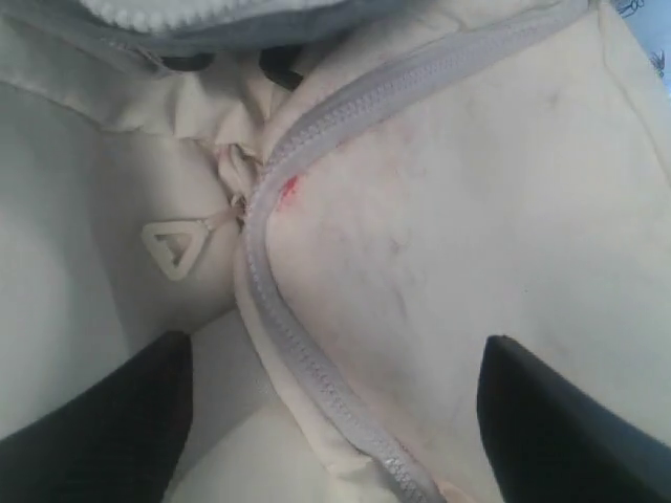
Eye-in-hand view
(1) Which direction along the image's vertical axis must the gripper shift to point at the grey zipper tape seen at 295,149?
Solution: Up
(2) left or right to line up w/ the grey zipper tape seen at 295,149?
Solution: Left
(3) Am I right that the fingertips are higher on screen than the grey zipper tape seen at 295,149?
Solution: No
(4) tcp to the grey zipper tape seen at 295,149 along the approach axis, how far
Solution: About 2.8in
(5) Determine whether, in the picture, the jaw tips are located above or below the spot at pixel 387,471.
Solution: Above
